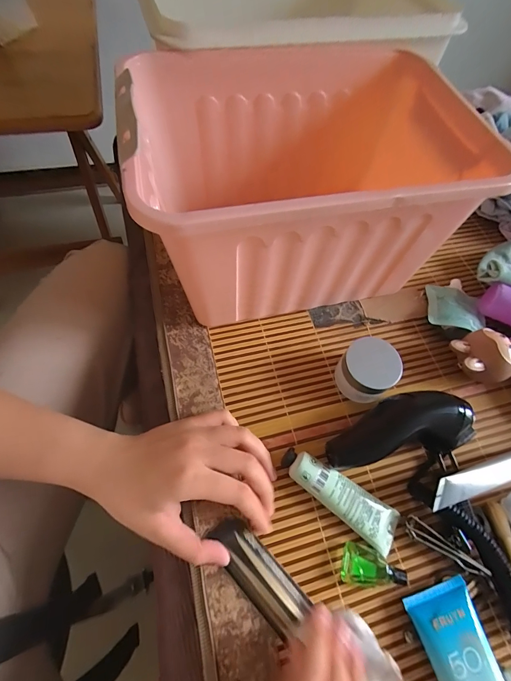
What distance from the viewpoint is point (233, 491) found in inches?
10.07

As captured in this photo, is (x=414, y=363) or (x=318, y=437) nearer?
(x=318, y=437)

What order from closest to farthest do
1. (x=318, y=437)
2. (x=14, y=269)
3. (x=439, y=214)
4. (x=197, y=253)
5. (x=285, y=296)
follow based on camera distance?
(x=197, y=253), (x=439, y=214), (x=318, y=437), (x=285, y=296), (x=14, y=269)

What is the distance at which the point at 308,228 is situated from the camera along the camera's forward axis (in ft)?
0.800

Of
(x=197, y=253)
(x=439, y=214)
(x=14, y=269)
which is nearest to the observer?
(x=197, y=253)

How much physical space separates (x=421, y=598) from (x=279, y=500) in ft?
0.423

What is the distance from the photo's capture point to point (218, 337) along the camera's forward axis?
0.359m

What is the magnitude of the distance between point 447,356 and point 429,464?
0.122 metres

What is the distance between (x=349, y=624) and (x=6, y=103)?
814 mm

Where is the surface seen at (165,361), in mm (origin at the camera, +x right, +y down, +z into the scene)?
(-90, 21, 340)

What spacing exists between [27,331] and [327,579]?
0.388 meters

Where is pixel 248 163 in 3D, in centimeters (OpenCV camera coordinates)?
(-0.8, -22.1, 40.6)

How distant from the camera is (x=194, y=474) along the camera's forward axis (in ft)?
0.826

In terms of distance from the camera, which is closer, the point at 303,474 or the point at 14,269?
the point at 303,474

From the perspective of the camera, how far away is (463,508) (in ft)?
0.886

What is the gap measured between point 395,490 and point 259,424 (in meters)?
0.137

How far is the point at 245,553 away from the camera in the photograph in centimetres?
26.9

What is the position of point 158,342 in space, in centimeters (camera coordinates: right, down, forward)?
(-10.0, 0.1, 35.0)

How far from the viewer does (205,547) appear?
0.260m

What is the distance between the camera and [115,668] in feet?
1.493

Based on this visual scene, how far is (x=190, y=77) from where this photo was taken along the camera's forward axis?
0.941ft

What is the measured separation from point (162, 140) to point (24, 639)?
510 millimetres

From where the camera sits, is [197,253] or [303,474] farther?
[303,474]
